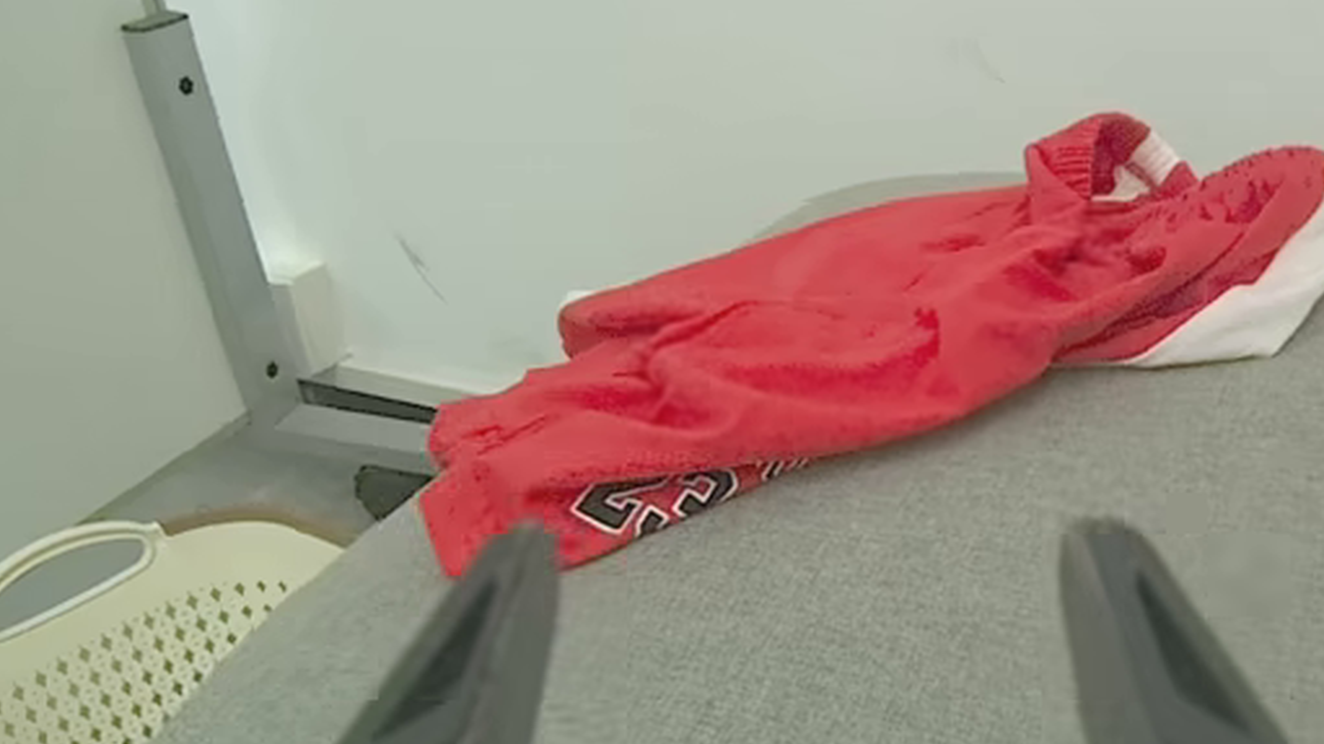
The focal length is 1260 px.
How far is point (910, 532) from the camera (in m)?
0.330
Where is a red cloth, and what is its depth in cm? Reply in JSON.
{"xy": [833, 338], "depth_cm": 37.8}
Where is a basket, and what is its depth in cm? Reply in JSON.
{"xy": [16, 709], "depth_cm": 70.2}
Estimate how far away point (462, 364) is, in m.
0.985
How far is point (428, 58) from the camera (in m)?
0.862
